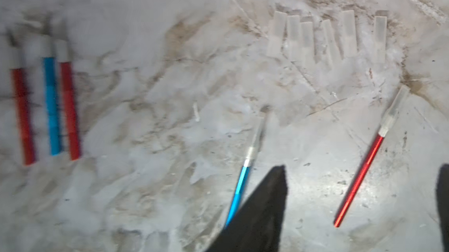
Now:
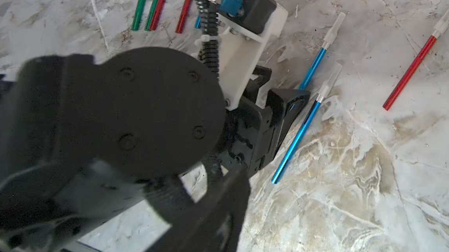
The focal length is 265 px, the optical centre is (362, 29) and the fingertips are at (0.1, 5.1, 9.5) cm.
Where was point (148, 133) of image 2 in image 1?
out of view
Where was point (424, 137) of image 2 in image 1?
[384, 243]
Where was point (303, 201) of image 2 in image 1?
out of view
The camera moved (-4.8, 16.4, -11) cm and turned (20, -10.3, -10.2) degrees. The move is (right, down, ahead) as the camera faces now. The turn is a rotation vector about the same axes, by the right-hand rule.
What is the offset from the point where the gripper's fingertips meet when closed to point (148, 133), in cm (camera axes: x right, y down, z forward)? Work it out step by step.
Match in image 1: out of view, so can't triangulate
Depth by eye ≈ 11.0 cm
Right of the camera ≈ -8.9 cm
Down from the camera ≈ 4.0 cm
Offset = (right, down, depth) - fingertips = (-8.9, 4.0, 11.0) - (0.1, 5.1, 9.5) = (-9.0, -1.1, 1.5) cm
Between the fingers? no
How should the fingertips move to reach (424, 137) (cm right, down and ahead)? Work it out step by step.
Match in image 1: (384, 243)
Lens distortion: small
Without the rotation = (384, 243) rotated by (-20, 10.3, 10.2) degrees = (386, 485)
Parallax in y = 485 - 137 = 348 px
Pixels from centre = 485 - 29 = 456 px
Depth = (focal length · move down - pixels from centre · move ahead) / parallax = (265 · 16.4 - 456 · (-11)) / 348 = (4346 - (-5016)) / 348 = 9362 / 348 = 26.9 cm
Right of the camera ≈ 6.3 cm
Down from the camera ≈ 10.2 cm
Offset = (right, down, depth) - fingertips = (6.3, 10.2, 26.9) - (0.1, 5.1, 9.5) = (6.2, 5.1, 17.4) cm
Between the fingers? no
